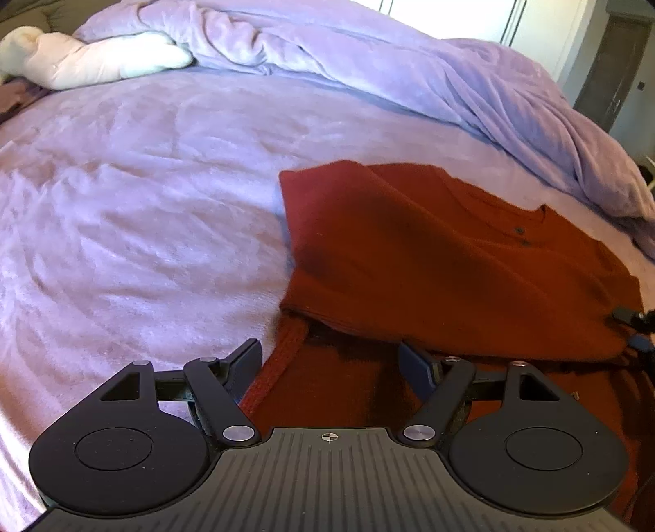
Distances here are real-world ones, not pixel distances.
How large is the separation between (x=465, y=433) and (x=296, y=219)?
185 millimetres

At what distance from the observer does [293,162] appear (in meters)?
0.294

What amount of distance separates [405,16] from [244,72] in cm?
160.7

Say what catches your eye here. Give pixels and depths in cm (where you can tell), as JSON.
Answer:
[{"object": "small rust-red knit sweater", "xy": [430, 262], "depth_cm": 18.9}, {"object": "white soft toy", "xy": [94, 61]}, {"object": "lilac blanket", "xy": [123, 205], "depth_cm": 21.7}, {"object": "bunched lilac duvet", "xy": [409, 70], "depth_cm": 45.3}]

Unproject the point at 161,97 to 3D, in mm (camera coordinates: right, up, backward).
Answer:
(-273, 284, -389)

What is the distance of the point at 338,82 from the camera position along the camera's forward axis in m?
0.500

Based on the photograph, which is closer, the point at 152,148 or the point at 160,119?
the point at 152,148

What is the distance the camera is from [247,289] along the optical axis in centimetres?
19.2

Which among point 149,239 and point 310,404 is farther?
point 149,239

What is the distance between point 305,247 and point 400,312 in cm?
6.9

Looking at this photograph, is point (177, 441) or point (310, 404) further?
point (310, 404)

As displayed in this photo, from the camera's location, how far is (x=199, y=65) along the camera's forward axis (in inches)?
20.79

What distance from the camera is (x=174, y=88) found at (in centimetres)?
42.5

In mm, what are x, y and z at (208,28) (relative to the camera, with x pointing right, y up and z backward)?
(-253, 507, -455)

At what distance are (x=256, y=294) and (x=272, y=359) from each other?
5.3cm

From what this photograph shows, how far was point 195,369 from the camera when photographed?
9.0 centimetres

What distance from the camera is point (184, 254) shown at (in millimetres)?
200

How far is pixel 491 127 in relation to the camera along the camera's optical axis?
18.01 inches
